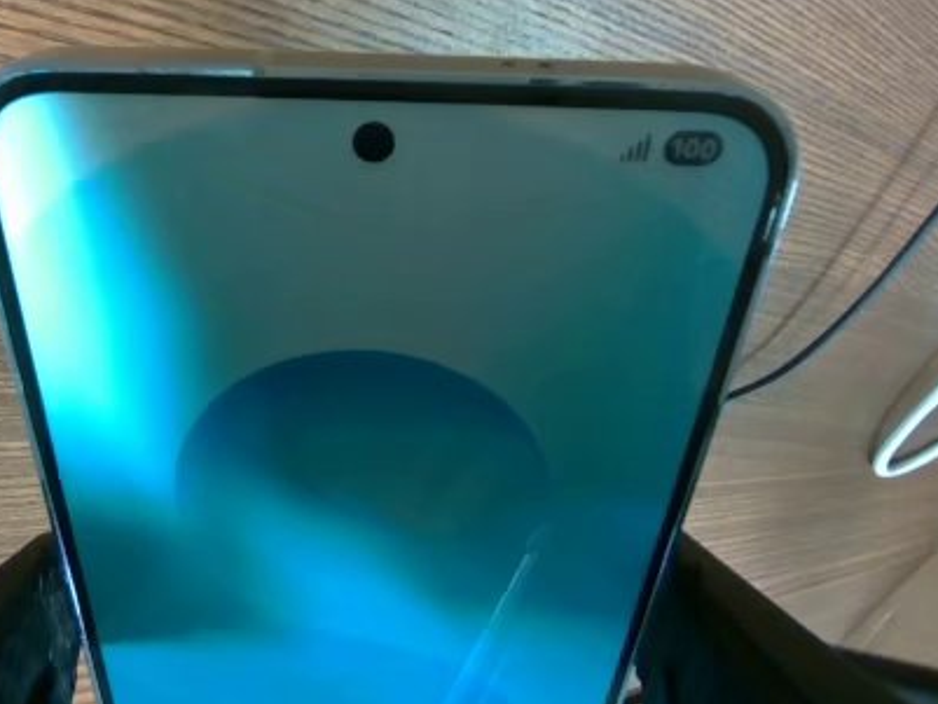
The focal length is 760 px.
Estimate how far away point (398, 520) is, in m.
0.08
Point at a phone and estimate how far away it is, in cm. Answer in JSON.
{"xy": [375, 274], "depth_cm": 6.6}
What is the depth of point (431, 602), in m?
0.09
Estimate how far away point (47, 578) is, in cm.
9.0
